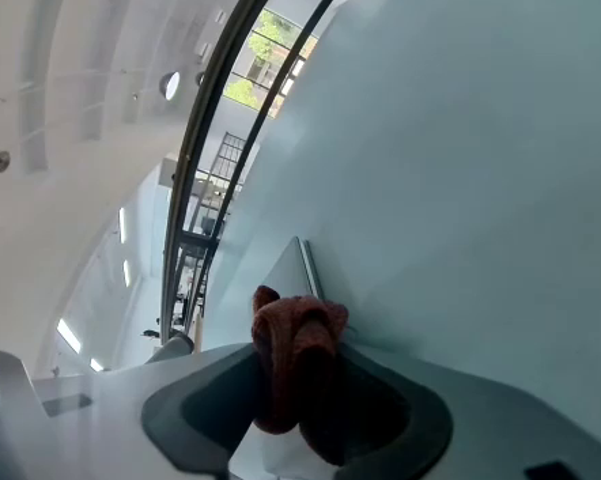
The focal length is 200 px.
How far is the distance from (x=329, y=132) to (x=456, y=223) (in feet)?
0.67

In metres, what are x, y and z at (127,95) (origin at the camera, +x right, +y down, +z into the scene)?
(-3.807, -3.213, 3.116)

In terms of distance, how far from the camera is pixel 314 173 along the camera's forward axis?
24.7cm

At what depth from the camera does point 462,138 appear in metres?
0.09

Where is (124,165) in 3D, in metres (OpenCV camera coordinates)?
(-3.424, -1.476, 3.112)

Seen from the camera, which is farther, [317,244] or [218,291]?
[218,291]

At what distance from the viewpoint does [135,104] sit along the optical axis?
3519 millimetres

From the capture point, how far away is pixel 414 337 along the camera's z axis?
92 millimetres

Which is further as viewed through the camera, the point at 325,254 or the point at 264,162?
the point at 264,162

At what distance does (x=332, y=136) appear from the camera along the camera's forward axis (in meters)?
0.23

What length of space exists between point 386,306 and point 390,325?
0.01 m

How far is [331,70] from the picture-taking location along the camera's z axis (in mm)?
307

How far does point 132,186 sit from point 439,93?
4.43 m

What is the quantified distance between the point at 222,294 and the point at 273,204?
34.7cm

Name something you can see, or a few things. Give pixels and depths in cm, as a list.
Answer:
- dark red cloth (293,340): 8.2 cm

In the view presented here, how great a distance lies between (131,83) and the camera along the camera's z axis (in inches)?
118.90

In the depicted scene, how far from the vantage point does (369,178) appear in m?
0.16

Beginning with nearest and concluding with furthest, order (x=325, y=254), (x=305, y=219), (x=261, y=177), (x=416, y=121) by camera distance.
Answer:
1. (x=416, y=121)
2. (x=325, y=254)
3. (x=305, y=219)
4. (x=261, y=177)
